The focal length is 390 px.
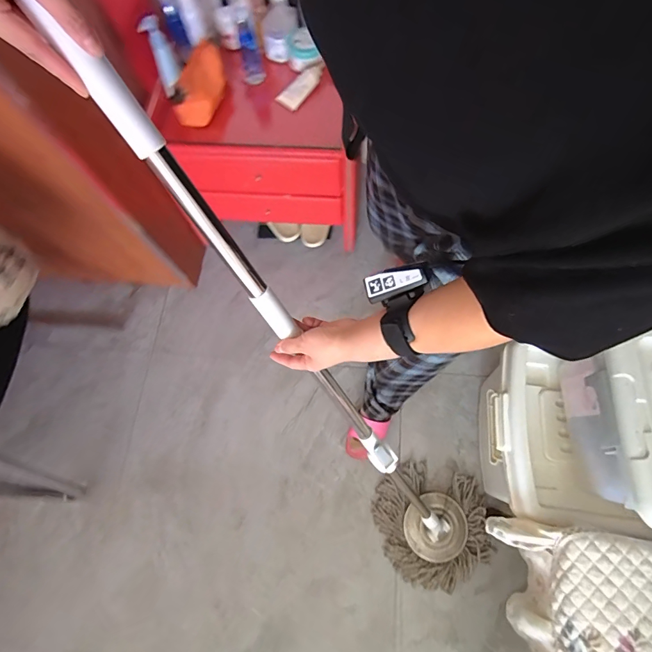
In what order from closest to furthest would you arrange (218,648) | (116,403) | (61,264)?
(218,648), (61,264), (116,403)

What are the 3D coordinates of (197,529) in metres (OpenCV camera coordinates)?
(-0.348, 0.550, 1.057)

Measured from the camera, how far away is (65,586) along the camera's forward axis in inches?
41.39

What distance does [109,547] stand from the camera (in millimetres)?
1068

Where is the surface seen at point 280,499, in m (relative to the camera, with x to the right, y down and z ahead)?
(-0.124, 0.477, 1.075)

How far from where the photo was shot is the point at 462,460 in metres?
1.093

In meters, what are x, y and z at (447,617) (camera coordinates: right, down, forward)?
(0.301, 0.723, 0.968)

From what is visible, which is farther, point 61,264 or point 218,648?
point 61,264

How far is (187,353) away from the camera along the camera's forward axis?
1264 millimetres

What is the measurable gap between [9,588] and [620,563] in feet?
4.693

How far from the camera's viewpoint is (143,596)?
3.336 ft

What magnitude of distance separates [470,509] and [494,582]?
172 mm

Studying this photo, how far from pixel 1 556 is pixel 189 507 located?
54.1 cm

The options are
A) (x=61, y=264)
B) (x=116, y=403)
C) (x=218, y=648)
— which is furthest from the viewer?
(x=116, y=403)

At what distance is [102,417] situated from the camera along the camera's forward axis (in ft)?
3.963

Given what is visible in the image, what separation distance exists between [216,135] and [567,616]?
4.101ft

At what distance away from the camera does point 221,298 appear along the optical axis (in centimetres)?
130.7

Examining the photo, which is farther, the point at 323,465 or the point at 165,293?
the point at 165,293

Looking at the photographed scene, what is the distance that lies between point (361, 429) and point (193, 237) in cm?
89.6

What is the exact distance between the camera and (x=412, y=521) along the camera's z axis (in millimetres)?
1018

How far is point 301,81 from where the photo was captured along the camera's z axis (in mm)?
941

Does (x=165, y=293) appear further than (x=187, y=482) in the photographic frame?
Yes

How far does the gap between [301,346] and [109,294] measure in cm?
111.0
